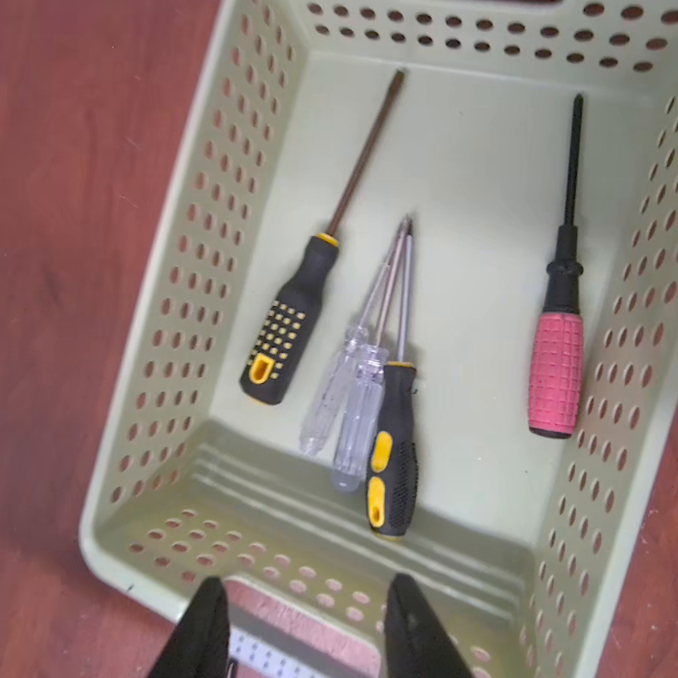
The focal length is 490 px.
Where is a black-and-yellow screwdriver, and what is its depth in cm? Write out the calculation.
Location: (297, 305)
Edge pixels: (256, 400), (393, 76)
Size in pixels = sqrt((393 - 256)^2 + (400 - 76)^2) = 352 px
Real size: about 18.8 cm
Depth = focal length * real size / size in pixels = 490 * 18.8 / 352 = 26.2 cm
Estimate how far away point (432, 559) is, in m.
0.259
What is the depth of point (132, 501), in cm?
25.0
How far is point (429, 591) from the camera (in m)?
0.257
